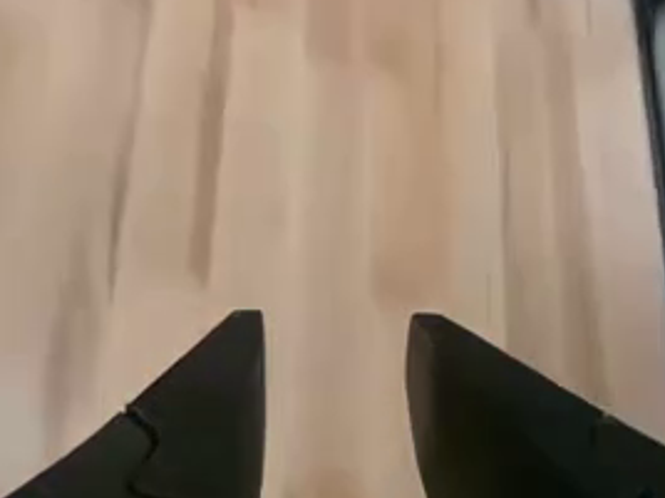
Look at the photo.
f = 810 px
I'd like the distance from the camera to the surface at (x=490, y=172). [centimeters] 49.4 centimeters.
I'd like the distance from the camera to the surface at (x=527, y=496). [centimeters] 7.2 centimeters.
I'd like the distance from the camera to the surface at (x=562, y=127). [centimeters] 53.9 centimeters.
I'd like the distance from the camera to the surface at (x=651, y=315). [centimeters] 53.8 centimeters.
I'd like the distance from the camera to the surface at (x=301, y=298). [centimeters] 40.2 centimeters.
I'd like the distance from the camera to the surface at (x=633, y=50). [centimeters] 60.3 centimeters.
